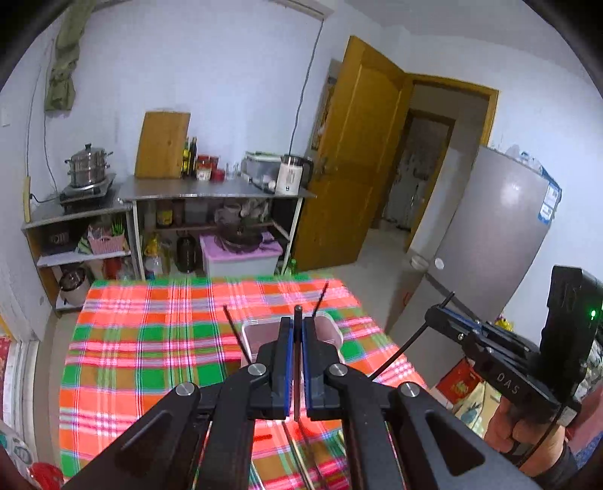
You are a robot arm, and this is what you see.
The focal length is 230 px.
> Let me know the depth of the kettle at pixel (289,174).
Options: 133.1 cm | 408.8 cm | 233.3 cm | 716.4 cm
133.1 cm
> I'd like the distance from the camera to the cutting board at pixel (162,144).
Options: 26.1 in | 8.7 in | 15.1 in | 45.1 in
45.1 in
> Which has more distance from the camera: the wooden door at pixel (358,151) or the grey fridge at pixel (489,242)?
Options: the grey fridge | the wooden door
the wooden door
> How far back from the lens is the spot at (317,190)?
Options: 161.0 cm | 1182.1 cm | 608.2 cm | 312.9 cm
161.0 cm
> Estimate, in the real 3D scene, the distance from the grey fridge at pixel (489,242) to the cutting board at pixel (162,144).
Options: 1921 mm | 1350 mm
1921 mm
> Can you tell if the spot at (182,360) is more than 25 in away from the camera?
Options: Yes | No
No
